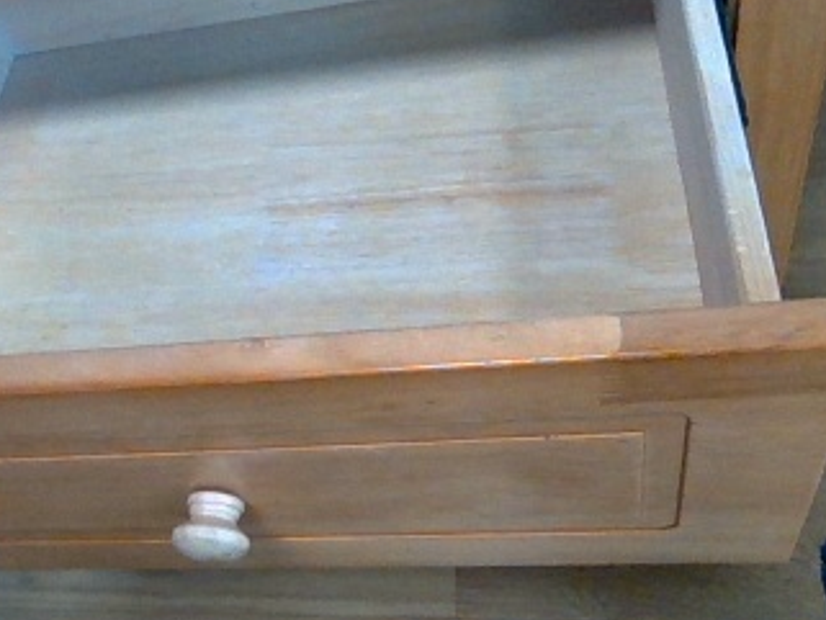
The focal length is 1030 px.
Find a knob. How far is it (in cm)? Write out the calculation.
Pixel: (214, 528)
Edge pixels: (212, 492), (212, 562)
Apparent size = 562 − 492 = 70 px
True size ≈ 2.2 cm
Depth = focal length × true size ÷ apparent size = 1030 × 2.2 ÷ 70 = 32.4 cm
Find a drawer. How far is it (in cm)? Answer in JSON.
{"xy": [248, 369], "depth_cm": 27.5}
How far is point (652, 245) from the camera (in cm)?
39.1
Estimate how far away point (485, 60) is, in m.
0.471
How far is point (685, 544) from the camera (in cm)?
33.9
